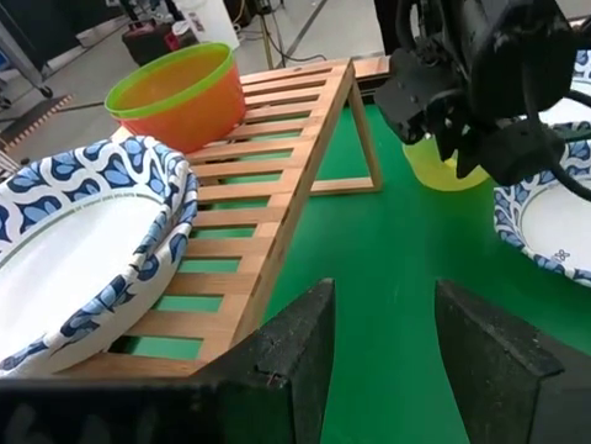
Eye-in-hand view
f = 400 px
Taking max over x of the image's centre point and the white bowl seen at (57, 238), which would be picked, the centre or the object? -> the centre
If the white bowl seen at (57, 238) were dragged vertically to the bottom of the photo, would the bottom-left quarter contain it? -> yes
